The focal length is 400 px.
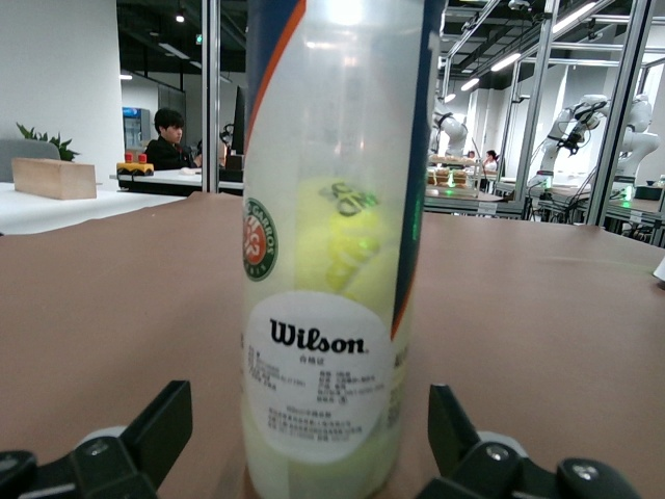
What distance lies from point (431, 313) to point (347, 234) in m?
0.30

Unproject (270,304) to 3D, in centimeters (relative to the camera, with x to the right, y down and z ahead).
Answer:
(-2.4, 1.9, 15.0)

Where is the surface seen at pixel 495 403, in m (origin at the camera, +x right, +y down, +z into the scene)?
(0.107, 0.101, 0.269)

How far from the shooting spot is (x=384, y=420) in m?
0.17

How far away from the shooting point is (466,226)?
1.00 meters

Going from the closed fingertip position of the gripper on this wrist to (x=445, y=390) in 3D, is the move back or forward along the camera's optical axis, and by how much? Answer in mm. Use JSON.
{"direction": "back", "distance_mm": 23}

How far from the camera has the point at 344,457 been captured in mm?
162

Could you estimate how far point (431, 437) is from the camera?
5.65 inches

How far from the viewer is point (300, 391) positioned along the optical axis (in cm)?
15.3

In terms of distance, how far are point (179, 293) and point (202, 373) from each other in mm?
169

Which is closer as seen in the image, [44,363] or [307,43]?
[307,43]

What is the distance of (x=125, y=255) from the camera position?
0.55m

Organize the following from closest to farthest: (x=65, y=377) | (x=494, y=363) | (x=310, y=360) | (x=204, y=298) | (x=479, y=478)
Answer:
(x=479, y=478) < (x=310, y=360) < (x=65, y=377) < (x=494, y=363) < (x=204, y=298)

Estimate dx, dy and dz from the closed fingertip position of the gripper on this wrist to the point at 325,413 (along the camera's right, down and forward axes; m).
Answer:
(0.006, -0.001, -0.009)

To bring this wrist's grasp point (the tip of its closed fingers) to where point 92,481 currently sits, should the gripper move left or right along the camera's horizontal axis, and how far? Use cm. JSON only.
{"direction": "left", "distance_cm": 4.4}

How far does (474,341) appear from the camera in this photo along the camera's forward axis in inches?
14.23

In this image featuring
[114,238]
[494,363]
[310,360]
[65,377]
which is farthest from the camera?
[114,238]

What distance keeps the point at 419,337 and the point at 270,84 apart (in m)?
0.28

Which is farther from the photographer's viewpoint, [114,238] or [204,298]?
[114,238]

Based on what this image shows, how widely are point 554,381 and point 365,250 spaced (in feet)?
0.80

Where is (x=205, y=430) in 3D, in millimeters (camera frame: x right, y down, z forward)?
(-73, 99, 224)

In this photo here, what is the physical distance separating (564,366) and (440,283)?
21.0 cm

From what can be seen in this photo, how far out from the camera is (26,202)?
96.9 cm

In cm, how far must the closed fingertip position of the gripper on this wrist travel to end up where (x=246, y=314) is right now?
4.6

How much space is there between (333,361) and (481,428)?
145mm

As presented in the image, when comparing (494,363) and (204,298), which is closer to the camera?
(494,363)

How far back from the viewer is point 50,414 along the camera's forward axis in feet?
0.75
